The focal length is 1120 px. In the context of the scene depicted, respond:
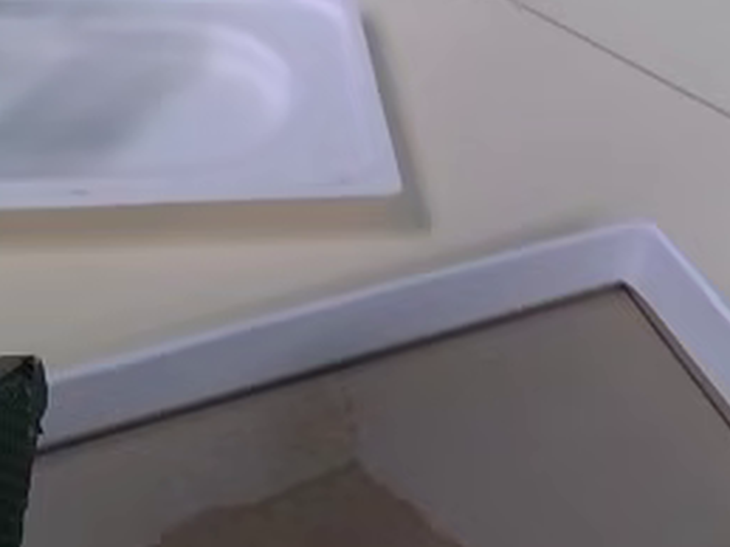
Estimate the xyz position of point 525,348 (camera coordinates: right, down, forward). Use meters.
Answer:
(0.032, 0.015, 0.224)

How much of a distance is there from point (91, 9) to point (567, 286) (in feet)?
0.460

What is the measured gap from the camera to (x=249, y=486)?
192 millimetres

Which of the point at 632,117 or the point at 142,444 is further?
the point at 632,117

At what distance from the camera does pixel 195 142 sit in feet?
0.835

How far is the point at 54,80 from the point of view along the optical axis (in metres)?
0.266

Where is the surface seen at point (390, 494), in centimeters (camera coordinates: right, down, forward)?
(0.4, 3.9, 19.4)

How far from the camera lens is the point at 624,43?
0.299 meters

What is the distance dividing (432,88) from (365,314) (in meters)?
0.085

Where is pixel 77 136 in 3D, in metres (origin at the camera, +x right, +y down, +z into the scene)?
(-0.066, -0.031, 0.253)

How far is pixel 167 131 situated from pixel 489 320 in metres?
0.087

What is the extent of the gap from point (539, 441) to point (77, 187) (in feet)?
0.360

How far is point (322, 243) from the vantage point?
0.237 metres

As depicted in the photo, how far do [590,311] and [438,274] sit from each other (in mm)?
36

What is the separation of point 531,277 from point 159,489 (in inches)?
3.49

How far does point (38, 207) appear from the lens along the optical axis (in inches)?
9.19

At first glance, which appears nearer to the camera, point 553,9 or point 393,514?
point 393,514

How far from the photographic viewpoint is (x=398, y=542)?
186 millimetres

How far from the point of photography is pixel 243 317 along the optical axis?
21.9cm

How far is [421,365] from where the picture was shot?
0.716ft
